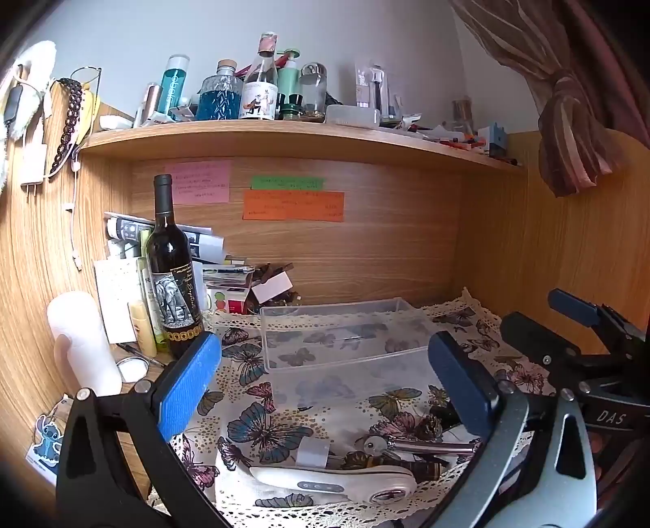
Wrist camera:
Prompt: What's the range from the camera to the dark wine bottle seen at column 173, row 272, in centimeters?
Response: 29.3

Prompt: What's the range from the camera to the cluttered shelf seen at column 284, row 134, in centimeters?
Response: 27.0

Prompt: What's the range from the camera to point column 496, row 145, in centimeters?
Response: 37.9

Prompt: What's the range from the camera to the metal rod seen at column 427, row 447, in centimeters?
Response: 19.9

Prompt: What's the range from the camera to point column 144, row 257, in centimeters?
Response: 31.2

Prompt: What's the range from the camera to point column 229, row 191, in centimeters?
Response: 45.7

